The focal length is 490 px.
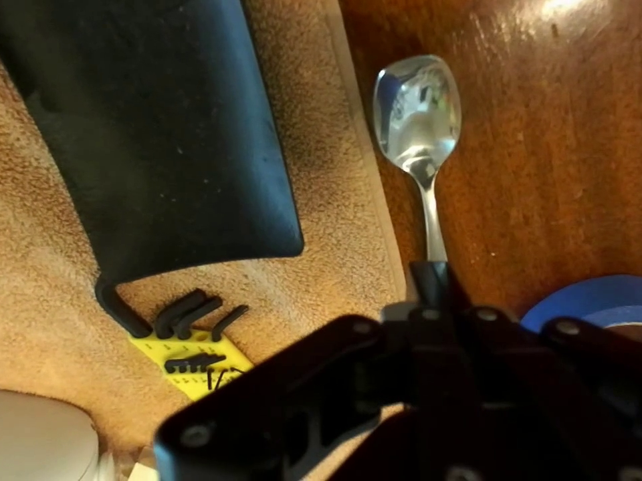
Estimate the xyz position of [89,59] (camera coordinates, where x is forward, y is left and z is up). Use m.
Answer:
(0.199, 0.092, 0.072)

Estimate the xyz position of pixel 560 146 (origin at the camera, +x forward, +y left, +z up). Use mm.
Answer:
(233, -116, 45)

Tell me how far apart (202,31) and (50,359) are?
0.246m

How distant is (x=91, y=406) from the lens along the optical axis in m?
0.354

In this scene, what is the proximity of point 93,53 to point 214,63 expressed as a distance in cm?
4.8

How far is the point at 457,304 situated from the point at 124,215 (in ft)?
0.515

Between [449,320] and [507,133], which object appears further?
[507,133]

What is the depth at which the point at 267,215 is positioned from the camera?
21.7 centimetres

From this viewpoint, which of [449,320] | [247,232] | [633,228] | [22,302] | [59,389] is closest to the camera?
[449,320]

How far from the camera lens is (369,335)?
116mm

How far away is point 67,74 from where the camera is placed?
0.657 ft

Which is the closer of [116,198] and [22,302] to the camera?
[116,198]

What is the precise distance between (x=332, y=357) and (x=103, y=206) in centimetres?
15.9

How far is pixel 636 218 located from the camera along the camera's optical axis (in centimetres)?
25.7

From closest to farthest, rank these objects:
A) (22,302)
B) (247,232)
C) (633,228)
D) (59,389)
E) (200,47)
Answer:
(200,47), (247,232), (633,228), (22,302), (59,389)

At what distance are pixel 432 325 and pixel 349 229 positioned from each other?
0.465ft

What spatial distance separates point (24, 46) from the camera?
194mm

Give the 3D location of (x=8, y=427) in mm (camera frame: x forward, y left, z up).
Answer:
(326, 202, -121)

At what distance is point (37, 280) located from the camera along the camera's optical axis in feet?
0.937

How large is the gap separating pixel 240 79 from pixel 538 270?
0.196 metres

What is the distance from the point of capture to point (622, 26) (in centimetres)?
20.1

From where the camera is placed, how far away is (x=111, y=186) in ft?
0.723

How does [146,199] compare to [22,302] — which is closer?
[146,199]
